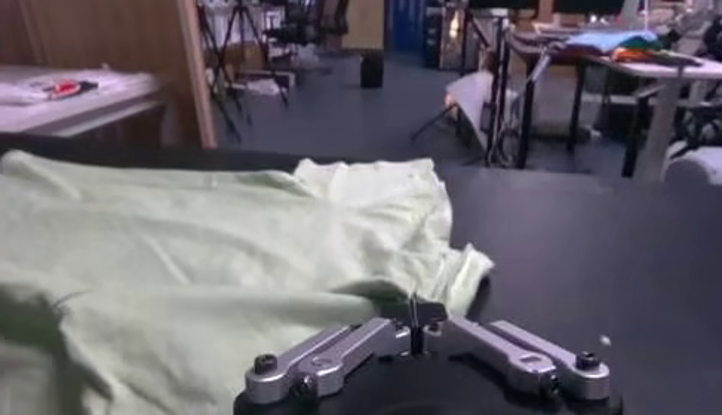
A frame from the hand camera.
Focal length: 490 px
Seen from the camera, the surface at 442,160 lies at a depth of 3.12 metres.
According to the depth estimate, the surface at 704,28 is 2.28 metres from the camera.
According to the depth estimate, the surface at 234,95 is 4.49 metres from the camera.
